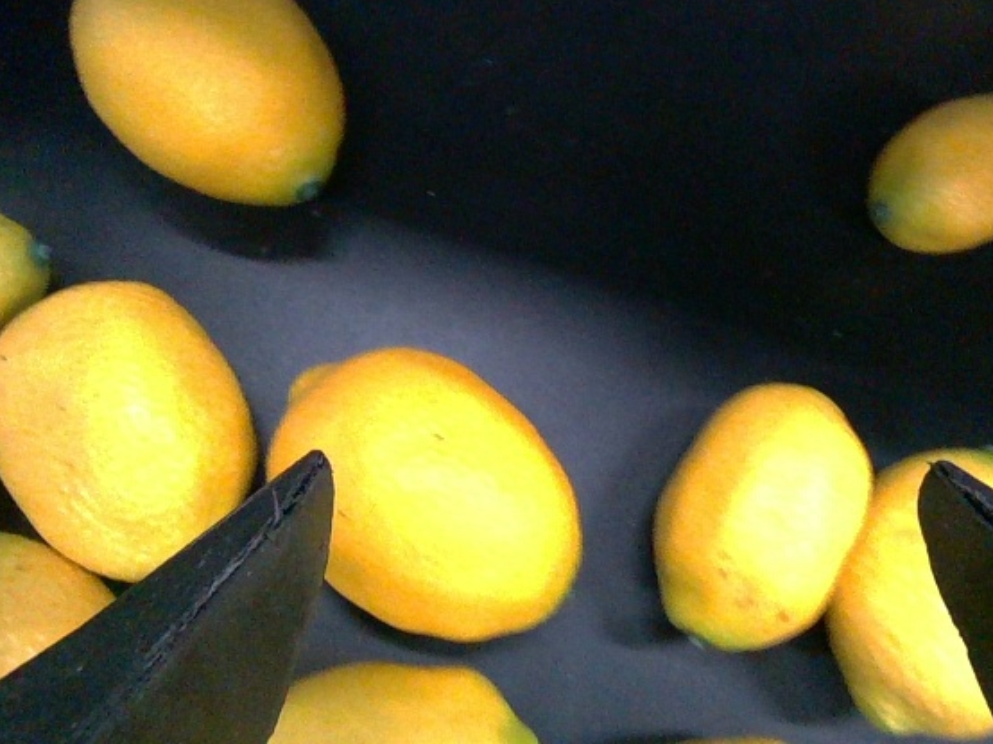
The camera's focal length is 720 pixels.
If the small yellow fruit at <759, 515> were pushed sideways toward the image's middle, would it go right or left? left
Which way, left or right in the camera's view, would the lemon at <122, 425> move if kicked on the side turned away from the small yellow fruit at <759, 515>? right
